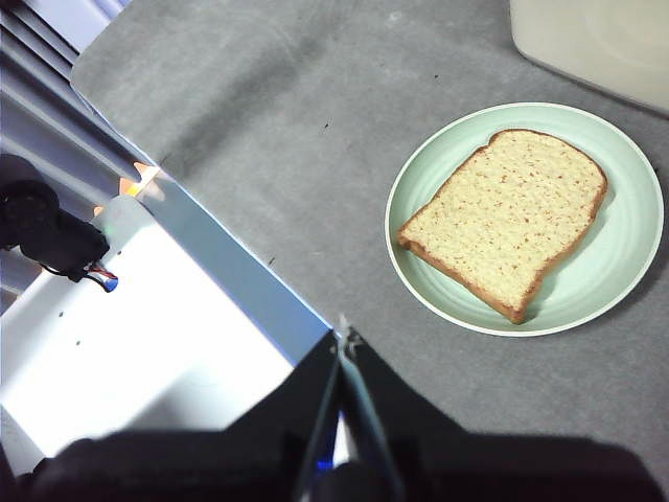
Is the plate at (x=626, y=274) more remote from the camera than pixel (x=510, y=35)? Yes or no?
No.
Which is at a greater distance from the camera, pixel (x=153, y=294) or pixel (x=608, y=358)?
Pixel (x=153, y=294).
Which one is closer up, pixel (x=170, y=48) or pixel (x=254, y=172)?
Pixel (x=254, y=172).
If you stretched a string from pixel (x=170, y=48) straight to the plate at (x=626, y=274), how long would it be? Roughly is fine.
616 millimeters.
Compute the depth of pixel (x=580, y=290) in camera coordinates. Roughly is fine.
345 millimeters.
Range to pixel (x=480, y=233)? Roughly is fine.
363 millimeters.
how far between pixel (x=153, y=294) and pixel (x=510, y=35)
Roughly is fine.
437 millimeters.
